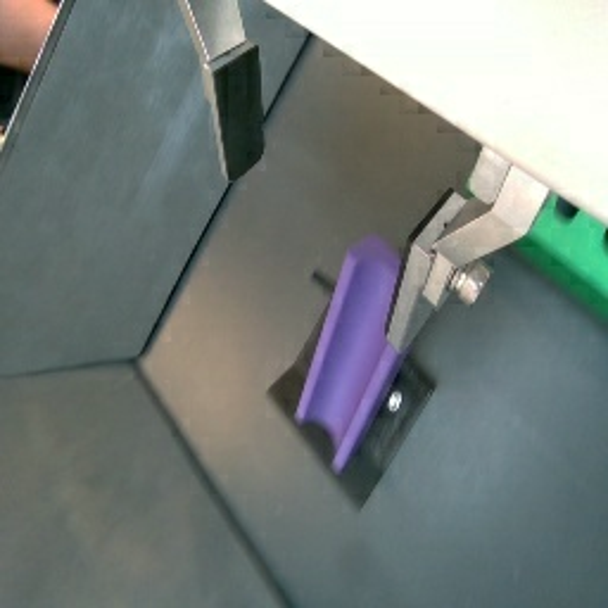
Compared with the point at 255,533, is the point at 229,115 closer to the camera?
yes

need distance the point at 535,547 to the point at 359,428
Use centimeters.
16.2 cm

Need the closer of the point at 195,426 and the point at 535,547 to the camera.
the point at 535,547

What's the range from the camera to the point at 93,124? Use centimeters.
39.9 cm

How far into the scene is the point at 359,428, counting from the camera? Use centimeters.
30.0 cm

